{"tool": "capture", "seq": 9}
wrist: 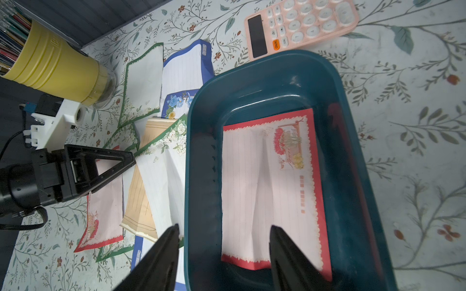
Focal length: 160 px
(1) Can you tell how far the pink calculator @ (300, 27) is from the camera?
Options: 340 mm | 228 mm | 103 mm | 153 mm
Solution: 228 mm
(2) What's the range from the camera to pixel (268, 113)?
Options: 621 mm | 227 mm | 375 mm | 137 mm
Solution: 227 mm
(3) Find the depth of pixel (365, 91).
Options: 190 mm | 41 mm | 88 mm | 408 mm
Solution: 190 mm
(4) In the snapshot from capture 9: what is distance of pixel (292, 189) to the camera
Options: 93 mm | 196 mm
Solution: 196 mm
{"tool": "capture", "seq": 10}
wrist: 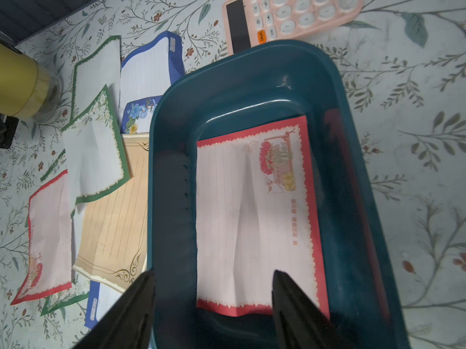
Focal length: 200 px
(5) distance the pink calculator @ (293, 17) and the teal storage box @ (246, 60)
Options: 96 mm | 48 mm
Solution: 96 mm
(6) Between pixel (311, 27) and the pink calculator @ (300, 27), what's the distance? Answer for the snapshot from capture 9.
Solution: 15 mm
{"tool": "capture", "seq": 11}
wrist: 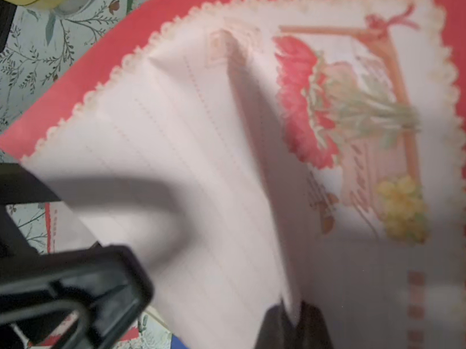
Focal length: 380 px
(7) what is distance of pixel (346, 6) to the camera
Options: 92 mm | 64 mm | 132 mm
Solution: 64 mm
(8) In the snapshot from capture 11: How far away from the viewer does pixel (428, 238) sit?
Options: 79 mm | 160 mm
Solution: 79 mm
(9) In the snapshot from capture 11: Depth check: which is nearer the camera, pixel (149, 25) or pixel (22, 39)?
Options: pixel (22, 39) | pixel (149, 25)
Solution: pixel (149, 25)
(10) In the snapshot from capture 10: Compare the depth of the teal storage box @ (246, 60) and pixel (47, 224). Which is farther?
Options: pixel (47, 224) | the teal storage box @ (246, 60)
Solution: pixel (47, 224)
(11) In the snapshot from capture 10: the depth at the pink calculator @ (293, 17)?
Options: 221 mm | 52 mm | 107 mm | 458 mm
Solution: 221 mm
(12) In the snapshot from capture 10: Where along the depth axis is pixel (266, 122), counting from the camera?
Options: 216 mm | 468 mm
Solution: 216 mm
